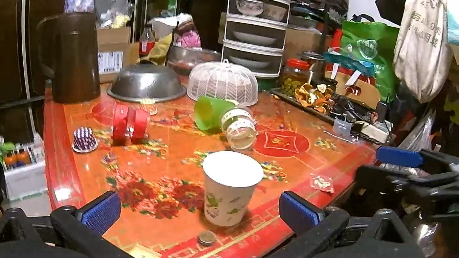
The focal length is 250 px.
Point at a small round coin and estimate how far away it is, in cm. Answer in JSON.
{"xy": [206, 238], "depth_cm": 28.4}
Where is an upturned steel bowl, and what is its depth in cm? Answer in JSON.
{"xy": [146, 88], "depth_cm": 68.7}
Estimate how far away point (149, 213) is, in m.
0.318
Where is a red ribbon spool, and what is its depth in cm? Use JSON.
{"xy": [128, 123], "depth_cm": 44.1}
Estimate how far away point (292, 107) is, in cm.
76.3
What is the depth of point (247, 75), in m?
0.698
